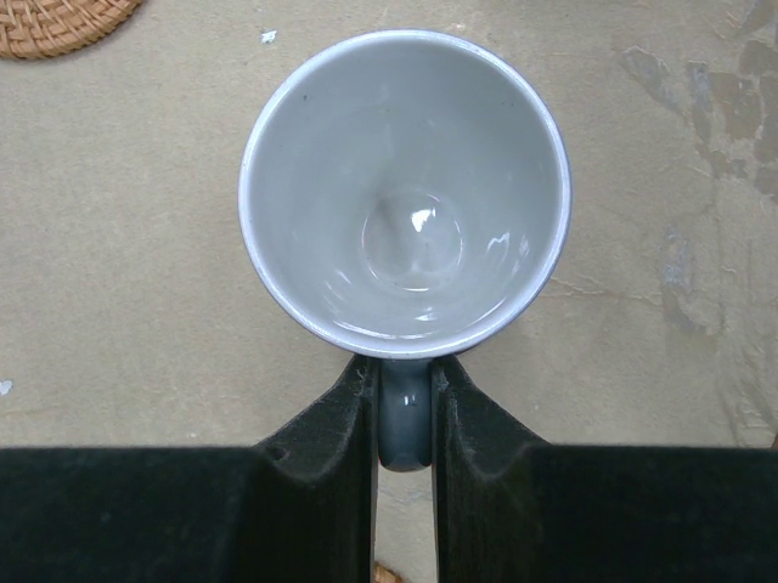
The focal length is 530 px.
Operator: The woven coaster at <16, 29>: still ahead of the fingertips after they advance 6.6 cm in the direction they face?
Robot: yes
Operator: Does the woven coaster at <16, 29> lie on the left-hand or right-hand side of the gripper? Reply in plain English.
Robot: Horizontally, the woven coaster at <16, 29> is offset from the gripper to the left.
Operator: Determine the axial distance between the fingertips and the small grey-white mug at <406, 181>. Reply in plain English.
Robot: Looking down the gripper's axis, the fingertips are behind the small grey-white mug at <406, 181> by 0.040 m.
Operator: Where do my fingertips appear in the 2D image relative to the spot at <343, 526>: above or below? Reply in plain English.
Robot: In the 2D image, the fingertips are above the spot at <343, 526>.
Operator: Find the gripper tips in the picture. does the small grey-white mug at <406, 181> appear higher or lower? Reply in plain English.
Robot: The small grey-white mug at <406, 181> is higher in the picture.
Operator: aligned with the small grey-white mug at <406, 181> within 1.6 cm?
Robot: no
